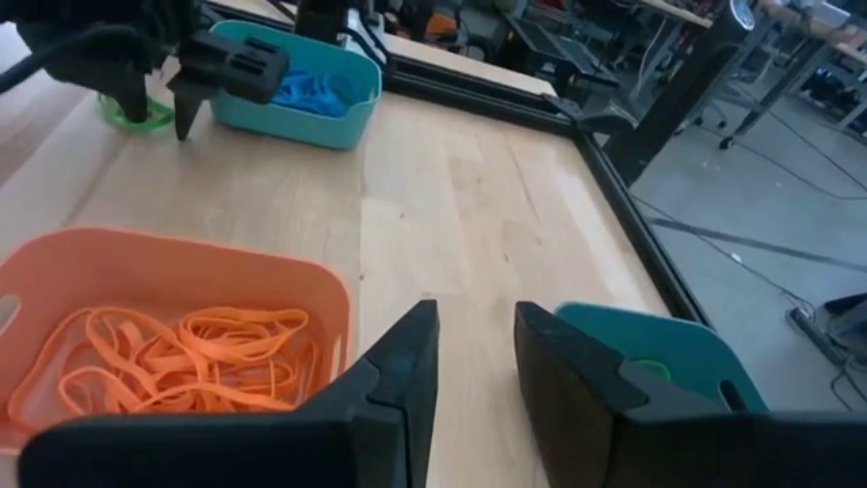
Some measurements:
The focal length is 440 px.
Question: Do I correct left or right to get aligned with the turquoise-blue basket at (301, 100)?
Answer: Left

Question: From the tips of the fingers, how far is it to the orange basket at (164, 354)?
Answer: Approximately 19.0 cm

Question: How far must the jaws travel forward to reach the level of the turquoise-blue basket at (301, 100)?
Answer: Approximately 33.5 cm

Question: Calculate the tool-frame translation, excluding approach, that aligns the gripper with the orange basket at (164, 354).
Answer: 14.9 cm to the left, 7.3 cm down

